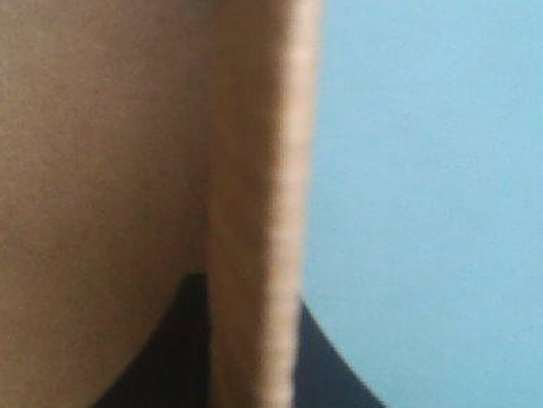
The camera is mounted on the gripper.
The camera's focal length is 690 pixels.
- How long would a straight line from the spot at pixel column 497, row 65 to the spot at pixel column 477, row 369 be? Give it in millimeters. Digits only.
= 117
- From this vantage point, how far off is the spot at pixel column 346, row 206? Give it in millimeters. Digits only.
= 267
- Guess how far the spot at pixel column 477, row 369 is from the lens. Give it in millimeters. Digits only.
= 280
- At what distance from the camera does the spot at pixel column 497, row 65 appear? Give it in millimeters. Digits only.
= 272
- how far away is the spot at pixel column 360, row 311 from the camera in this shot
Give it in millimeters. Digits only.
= 271
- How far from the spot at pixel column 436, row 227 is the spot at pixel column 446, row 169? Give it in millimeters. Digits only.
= 22
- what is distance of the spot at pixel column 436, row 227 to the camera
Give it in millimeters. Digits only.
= 273
